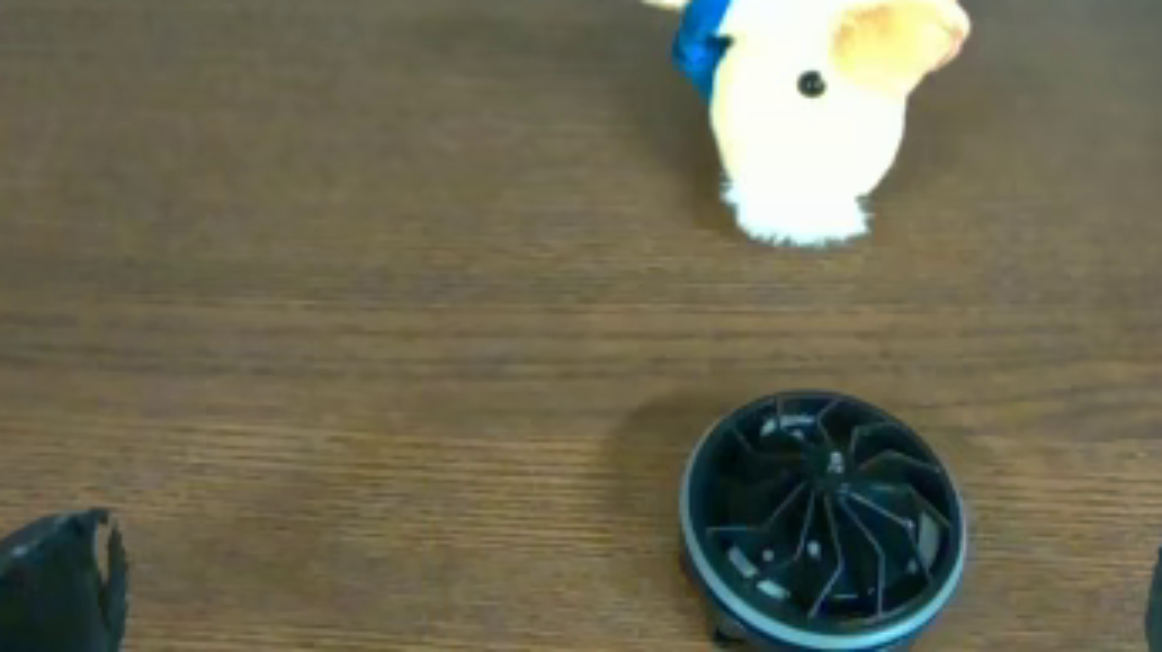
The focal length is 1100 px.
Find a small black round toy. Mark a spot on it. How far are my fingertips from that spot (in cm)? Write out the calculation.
Where the fingertips would meet: at (631, 570), depth ≈ 9.5 cm
Small black round toy: at (822, 501), depth ≈ 19.8 cm
Forward = object depth - fingertip depth = 19.8 - 9.5 = 10.3 cm
Right of the fingertips ≈ 3.3 cm
Down from the fingertips ≈ 2.4 cm
Distance = √(forward² + right² + down²) = √(10.3² + 3.3² + 2.4²) = 11.1 cm
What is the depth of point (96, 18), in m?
0.346
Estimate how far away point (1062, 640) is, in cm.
20.5
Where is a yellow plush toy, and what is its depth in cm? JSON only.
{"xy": [822, 25], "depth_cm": 26.7}
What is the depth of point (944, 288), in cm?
26.8
